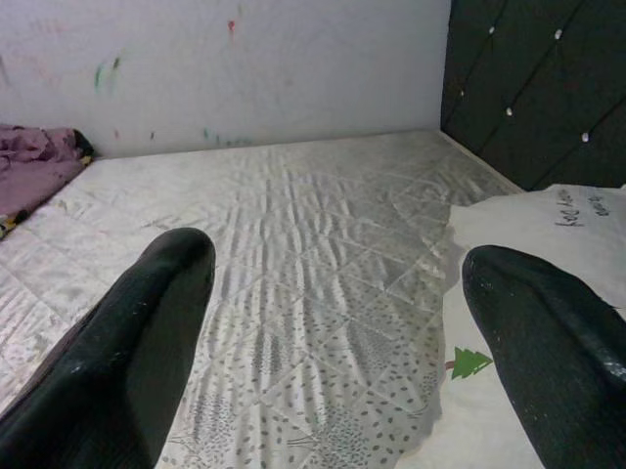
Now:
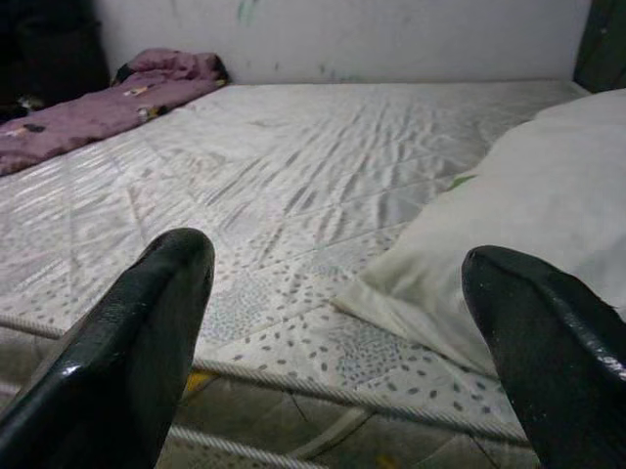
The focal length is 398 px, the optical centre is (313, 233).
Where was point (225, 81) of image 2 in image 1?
[91, 157]
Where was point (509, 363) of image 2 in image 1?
on the gripper
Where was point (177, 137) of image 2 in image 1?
[61, 263]
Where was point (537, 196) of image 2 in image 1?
hidden
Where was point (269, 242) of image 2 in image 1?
[258, 441]
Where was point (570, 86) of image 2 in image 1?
[443, 138]
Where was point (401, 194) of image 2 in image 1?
[364, 321]
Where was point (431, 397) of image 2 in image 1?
out of view
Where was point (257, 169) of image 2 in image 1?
hidden
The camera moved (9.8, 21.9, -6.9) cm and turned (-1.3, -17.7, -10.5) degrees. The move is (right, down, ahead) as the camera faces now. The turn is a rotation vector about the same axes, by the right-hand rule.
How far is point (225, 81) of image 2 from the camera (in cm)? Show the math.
Same point in image 1: (91, 157)
Lens distortion: small
Without the rotation = (91, 157) rotated by (1.3, 17.7, 10.5) degrees = (247, 131)
Shift in y = 131 - 81 = 50 px
Pixels from centre = 131 - 233 = -102 px
Depth = (focal length * move down - pixels from centre * move ahead) / shift = (398 * 21.9 - (-102) * (-6.9)) / 50 = (8716.2 - 703.8) / 50 = 8012.4 / 50 = 160.2 cm
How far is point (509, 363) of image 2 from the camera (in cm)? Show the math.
Same point in image 1: it moves with the camera, so can't triangulate
Depth by eye ≈ 8.3 cm
